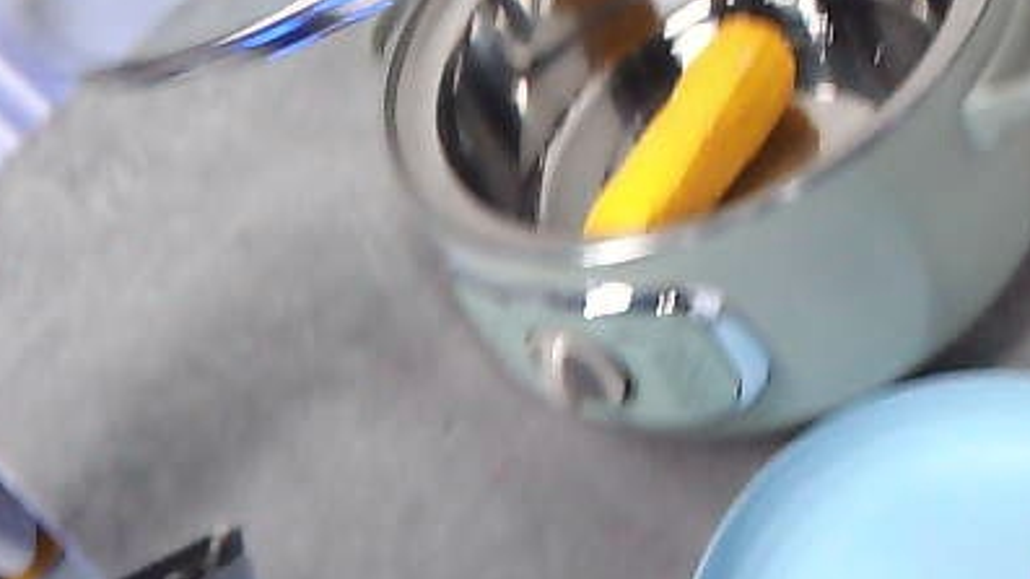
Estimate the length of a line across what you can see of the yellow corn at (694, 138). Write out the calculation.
Physical span ≈ 4.1 cm
Edges: (658, 114), (744, 172)
Span in the image = sqrt((744 - 658)^2 + (172 - 114)^2) = 104 px
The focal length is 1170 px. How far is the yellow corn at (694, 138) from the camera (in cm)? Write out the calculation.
Depth = focal length * physical span / span in the image = 1170 * 4.1 / 104 = 46.1 cm
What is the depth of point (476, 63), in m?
0.48
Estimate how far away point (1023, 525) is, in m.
0.40
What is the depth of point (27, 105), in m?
1.41
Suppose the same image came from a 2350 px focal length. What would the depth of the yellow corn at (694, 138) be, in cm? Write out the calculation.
Depth = focal length * physical span / span in the image = 2350 * 4.1 / 104 = 92.6 cm
